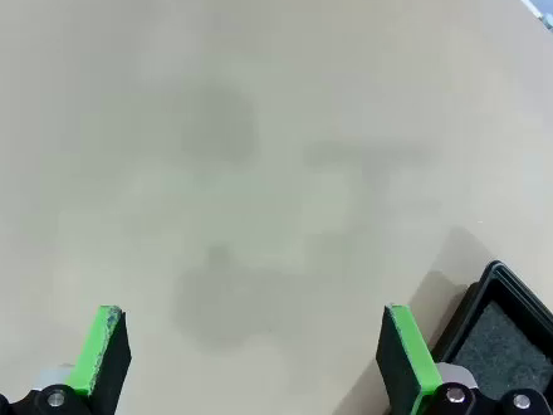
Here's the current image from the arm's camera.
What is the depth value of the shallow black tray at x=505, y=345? 28.0 cm
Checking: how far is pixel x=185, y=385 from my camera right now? 24.3 cm
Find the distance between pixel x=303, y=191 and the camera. 27.0 cm
